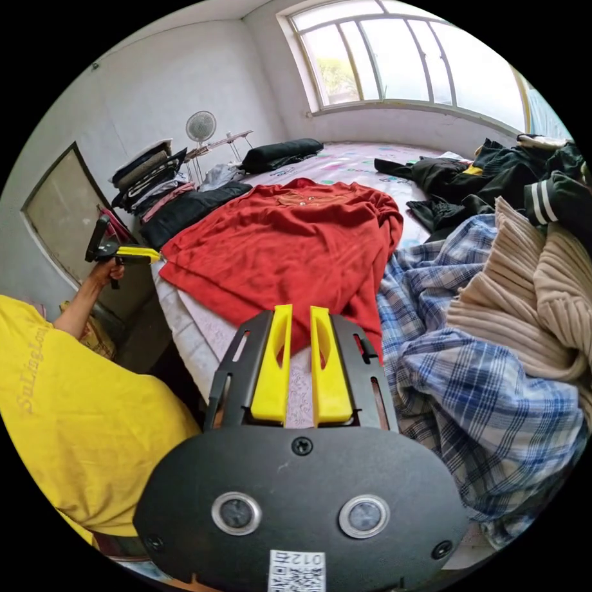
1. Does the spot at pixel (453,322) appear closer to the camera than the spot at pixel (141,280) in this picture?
Yep.
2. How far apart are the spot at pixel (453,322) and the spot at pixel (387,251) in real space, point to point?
21.6 cm.
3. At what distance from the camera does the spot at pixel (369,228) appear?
38.1 cm.
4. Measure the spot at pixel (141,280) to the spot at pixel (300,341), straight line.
283.6 cm.
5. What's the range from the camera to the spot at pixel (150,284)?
211.5 cm.
